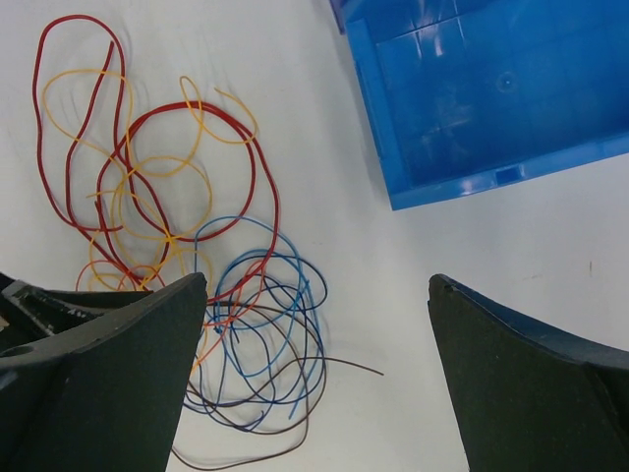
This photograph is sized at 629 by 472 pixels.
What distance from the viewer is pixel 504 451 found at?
89 mm

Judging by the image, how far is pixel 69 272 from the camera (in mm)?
406

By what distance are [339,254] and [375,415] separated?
0.156 metres

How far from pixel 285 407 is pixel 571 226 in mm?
303

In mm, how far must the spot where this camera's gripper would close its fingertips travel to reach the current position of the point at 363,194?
202

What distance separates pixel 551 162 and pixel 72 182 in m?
0.426

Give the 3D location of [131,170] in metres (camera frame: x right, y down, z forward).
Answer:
(-0.186, -0.067, 0.378)

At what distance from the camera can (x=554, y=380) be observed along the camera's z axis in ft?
0.227

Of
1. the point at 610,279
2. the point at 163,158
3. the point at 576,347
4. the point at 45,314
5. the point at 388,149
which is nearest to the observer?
the point at 576,347

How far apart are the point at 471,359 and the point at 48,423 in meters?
0.098

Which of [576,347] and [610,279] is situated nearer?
[576,347]

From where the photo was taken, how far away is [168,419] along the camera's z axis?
0.113m

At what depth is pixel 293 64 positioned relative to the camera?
1.115ft

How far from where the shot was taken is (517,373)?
3.24 inches

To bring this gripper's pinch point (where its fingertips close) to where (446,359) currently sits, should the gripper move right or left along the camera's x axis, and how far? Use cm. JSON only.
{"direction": "right", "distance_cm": 4.4}

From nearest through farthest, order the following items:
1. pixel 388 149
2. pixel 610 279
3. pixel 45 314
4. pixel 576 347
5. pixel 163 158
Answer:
pixel 576 347 → pixel 45 314 → pixel 388 149 → pixel 610 279 → pixel 163 158

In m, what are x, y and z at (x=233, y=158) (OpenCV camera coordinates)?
(-0.080, -0.074, 0.359)

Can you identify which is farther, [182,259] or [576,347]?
[182,259]

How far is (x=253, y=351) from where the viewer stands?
374 mm

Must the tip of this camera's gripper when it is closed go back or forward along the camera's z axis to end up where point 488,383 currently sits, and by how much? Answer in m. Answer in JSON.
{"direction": "back", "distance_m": 0.053}

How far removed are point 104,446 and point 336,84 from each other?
0.316 m

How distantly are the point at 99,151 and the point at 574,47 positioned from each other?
433 millimetres

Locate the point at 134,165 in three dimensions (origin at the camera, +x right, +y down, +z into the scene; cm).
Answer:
(-18.3, -7.2, 37.8)

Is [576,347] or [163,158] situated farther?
[163,158]

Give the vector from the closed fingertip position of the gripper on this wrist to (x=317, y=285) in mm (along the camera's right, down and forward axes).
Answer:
(0, 27, 206)

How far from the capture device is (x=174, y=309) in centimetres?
11.8

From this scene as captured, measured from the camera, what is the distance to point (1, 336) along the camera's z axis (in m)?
0.203
